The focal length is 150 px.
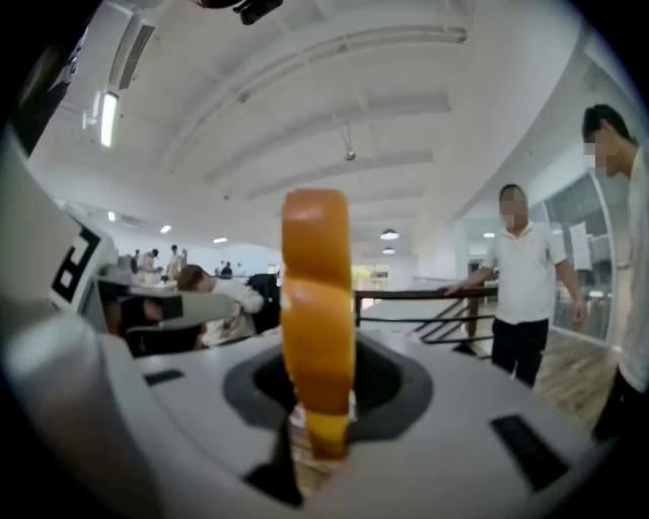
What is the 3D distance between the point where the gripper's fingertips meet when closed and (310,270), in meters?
0.063

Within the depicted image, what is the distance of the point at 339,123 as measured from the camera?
200.8 cm

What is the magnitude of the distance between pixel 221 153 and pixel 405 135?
12.240 feet

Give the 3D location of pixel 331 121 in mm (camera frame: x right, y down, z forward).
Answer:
(49, -2270, 2074)

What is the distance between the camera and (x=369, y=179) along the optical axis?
3.732 m

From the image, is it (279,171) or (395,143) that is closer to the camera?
(395,143)

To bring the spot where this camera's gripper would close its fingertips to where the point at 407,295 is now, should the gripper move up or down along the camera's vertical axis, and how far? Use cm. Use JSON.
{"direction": "down", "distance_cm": 22.9}

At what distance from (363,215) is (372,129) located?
342.3 cm

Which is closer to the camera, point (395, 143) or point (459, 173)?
point (459, 173)

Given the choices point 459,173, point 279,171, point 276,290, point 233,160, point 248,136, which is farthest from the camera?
point 279,171

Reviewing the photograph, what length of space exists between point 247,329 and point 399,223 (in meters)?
5.954

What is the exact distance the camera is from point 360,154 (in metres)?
2.933

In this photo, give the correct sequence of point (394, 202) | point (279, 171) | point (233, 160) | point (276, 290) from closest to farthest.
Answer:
point (276, 290) < point (233, 160) < point (279, 171) < point (394, 202)

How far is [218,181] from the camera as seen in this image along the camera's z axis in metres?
3.375

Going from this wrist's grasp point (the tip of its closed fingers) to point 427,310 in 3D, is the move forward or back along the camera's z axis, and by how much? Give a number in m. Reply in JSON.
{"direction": "forward", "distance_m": 1.890}

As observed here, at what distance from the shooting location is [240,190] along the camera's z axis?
3982 mm

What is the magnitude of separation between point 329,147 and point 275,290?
3019 millimetres

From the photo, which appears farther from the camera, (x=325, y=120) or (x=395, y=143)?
(x=395, y=143)

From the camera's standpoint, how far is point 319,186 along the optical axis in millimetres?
4101

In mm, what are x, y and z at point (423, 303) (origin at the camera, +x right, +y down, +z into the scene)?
(1446, 723, 2049)

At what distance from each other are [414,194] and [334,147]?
271.0cm

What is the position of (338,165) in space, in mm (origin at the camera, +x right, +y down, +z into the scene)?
(242, -2182, 3367)

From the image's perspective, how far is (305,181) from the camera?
3.752 meters

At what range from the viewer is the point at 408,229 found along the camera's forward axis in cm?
579.3

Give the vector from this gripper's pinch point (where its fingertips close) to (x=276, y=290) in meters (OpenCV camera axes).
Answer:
(-0.398, 0.216, 1.038)

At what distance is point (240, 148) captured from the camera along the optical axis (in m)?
2.518

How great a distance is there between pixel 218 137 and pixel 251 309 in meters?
3.234
